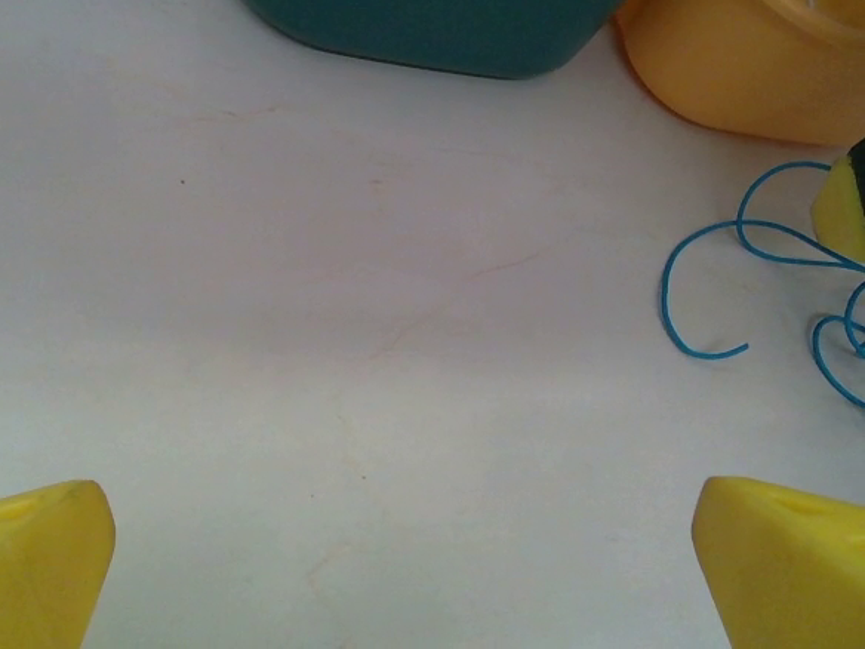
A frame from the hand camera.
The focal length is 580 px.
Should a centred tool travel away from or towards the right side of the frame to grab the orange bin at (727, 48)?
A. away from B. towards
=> B. towards
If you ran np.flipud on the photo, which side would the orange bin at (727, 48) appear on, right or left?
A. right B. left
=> A. right
